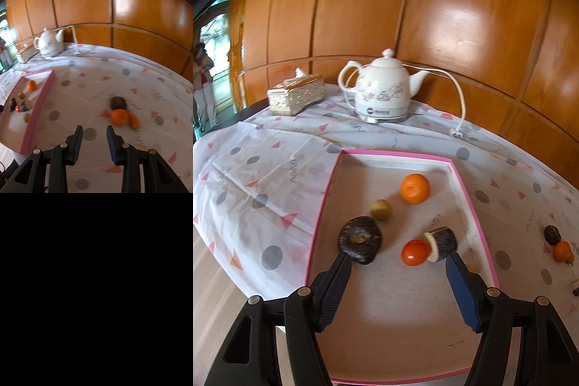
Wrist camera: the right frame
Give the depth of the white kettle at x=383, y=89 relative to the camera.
379 mm
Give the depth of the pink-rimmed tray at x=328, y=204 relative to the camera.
220 mm
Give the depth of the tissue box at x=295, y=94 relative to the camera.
433 mm
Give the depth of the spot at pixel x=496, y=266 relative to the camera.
192 mm
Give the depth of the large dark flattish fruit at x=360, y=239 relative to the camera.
176 mm
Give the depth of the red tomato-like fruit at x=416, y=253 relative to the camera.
172 mm
